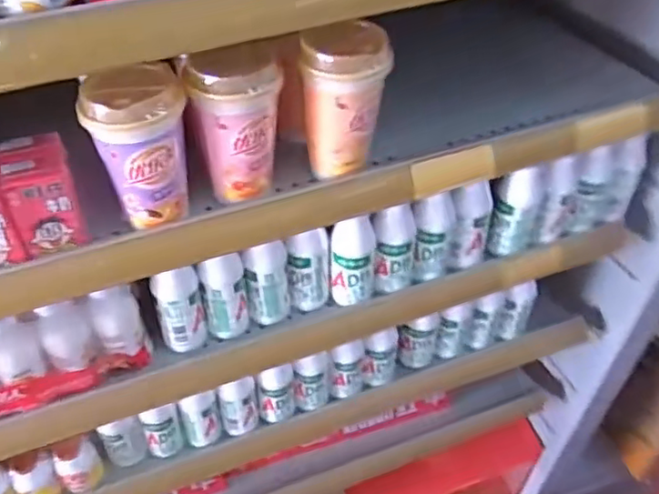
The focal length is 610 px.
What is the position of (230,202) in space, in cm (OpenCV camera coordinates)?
(-9.1, -4.1, 55.0)

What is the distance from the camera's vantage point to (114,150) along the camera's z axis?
459mm

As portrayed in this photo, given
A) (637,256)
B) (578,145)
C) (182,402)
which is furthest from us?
(637,256)

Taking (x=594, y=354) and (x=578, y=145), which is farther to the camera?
(x=594, y=354)

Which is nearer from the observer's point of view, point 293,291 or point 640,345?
point 293,291

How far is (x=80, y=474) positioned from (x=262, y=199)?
44.1 cm

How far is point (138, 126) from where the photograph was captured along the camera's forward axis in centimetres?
45.4

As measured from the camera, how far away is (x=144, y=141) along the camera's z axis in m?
0.46

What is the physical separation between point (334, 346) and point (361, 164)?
0.30 metres

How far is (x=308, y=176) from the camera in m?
0.59

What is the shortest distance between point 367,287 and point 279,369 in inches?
6.65

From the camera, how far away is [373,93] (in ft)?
1.68

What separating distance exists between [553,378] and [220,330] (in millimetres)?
693

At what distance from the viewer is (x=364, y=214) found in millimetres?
638

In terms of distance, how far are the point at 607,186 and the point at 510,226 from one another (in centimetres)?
13.3

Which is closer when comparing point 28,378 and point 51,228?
point 51,228

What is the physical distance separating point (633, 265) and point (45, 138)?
0.78 m

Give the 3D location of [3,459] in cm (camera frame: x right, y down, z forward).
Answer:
(-38.1, 24.8, 69.5)

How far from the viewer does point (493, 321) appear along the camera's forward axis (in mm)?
901

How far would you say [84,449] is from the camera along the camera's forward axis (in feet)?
2.40

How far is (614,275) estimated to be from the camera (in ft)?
3.02

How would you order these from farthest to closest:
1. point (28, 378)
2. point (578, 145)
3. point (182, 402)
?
point (182, 402) > point (578, 145) > point (28, 378)

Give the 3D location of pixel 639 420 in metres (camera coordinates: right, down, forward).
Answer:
(0.649, 0.365, 1.373)
